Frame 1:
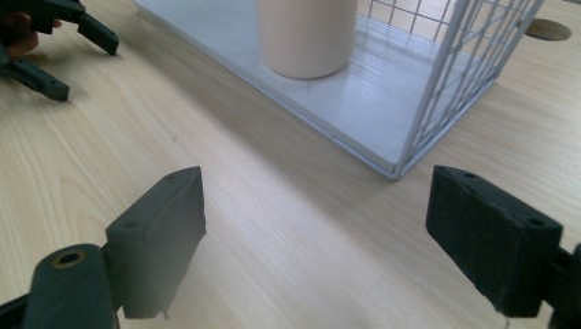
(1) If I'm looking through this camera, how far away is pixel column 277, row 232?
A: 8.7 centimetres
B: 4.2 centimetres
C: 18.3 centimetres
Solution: C
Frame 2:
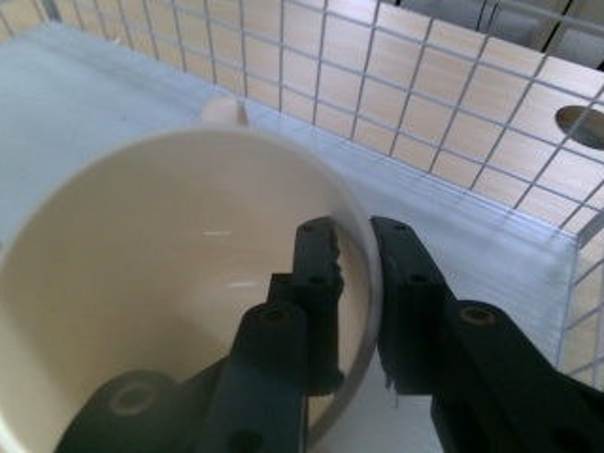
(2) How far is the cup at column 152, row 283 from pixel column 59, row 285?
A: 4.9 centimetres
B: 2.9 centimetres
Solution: A
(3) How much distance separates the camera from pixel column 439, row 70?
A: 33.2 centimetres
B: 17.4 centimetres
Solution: A
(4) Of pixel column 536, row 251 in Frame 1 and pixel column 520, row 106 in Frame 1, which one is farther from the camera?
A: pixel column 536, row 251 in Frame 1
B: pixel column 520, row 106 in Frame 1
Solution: B
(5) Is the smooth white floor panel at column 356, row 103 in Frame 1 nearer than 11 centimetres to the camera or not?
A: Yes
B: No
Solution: B
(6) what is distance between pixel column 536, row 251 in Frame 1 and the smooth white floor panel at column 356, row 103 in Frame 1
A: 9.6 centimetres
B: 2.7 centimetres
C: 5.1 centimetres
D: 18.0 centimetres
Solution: D
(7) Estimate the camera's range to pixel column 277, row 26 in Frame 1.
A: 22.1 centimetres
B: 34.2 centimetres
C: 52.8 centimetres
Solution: A
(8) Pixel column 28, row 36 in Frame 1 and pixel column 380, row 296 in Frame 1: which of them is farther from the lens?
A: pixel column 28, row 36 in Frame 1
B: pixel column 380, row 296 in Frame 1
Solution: A
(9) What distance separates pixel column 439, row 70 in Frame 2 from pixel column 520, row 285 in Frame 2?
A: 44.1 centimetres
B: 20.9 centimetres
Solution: B
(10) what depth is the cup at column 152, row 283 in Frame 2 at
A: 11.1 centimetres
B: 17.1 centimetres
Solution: B
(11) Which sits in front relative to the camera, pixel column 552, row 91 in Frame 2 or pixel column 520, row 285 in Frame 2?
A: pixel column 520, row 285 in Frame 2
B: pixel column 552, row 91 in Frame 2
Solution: A
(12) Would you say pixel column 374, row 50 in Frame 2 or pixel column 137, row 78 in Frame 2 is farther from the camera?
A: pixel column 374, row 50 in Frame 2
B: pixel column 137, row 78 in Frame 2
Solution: A
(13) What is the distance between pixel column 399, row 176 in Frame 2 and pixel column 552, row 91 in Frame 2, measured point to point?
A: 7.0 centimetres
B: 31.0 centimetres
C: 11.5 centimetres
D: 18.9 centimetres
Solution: D
